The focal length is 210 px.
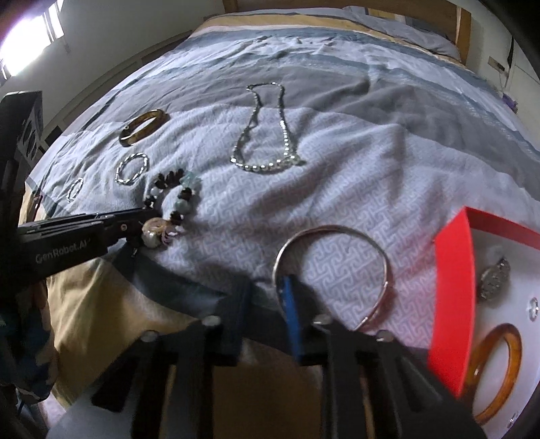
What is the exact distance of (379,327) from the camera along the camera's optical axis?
87mm

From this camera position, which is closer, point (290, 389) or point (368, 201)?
point (290, 389)

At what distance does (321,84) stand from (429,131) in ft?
0.47

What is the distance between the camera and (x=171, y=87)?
11.63 inches

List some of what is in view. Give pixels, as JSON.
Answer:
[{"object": "thin silver bangle", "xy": [339, 230]}, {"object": "red box", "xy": [452, 297]}, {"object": "wooden headboard", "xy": [337, 3]}, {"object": "amber bangle", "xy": [496, 368]}]

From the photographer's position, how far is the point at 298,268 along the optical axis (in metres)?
0.11

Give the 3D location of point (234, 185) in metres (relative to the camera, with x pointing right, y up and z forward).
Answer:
(-0.023, 0.029, 0.140)

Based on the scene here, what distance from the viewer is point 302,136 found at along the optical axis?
159 mm

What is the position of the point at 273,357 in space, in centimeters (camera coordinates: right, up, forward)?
(0.3, -6.5, 8.8)

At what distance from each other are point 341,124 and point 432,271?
142 mm

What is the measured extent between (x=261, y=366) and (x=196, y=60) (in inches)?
25.49

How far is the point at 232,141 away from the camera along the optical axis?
166mm

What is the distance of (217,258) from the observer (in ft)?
0.38

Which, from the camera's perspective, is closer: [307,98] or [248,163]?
[248,163]

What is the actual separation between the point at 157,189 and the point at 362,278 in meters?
0.16

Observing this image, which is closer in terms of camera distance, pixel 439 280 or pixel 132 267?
pixel 439 280

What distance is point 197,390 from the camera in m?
0.04

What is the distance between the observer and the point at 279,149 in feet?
0.51
